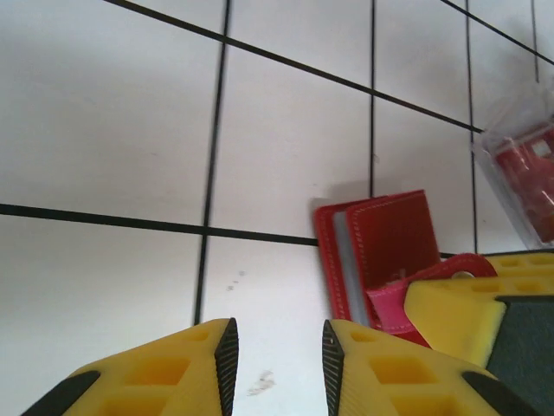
Q: The spot at pixel (458, 82) farther than the spot at pixel (523, 364) by? A rough figure will do.
A: 16 cm
Q: The credit cards located at (541, 178) farther than the spot at pixel (144, 229) by? A rough figure will do.
A: 10 cm
Q: The spot at pixel (437, 71) farther than the spot at pixel (177, 217) by? A rough figure will do.
A: 10 cm
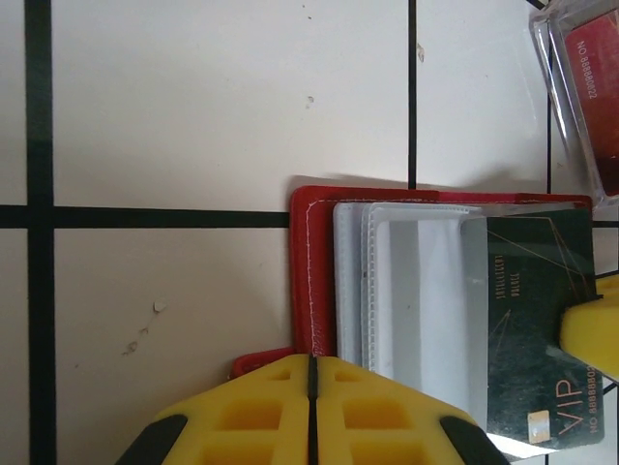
Q: The red card located at (602, 116) farther than the dark VIP credit card located at (537, 320) by? A rough figure will do.
A: 5 cm
Q: The spot at pixel (523, 363) farther than the spot at pixel (347, 189) by? A rough figure will do.
A: 3 cm
Q: The spot at pixel (512, 114) farther than the card holder located at (311, 281) by? A rough figure will do.
A: 6 cm
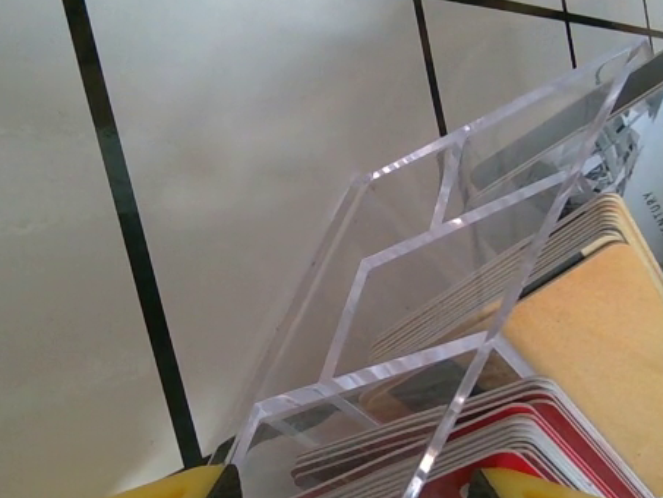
Q: The spot at pixel (483, 73) farther than the spot at pixel (114, 76) by? A rough figure will do.
A: 8 cm
Q: The spot at pixel (270, 240) farther than the spot at pixel (537, 333) by? A rough figure will do.
A: 2 cm
Q: The spot at pixel (296, 30) farther than the spot at pixel (621, 217) by? A rough figure will do.
A: 4 cm
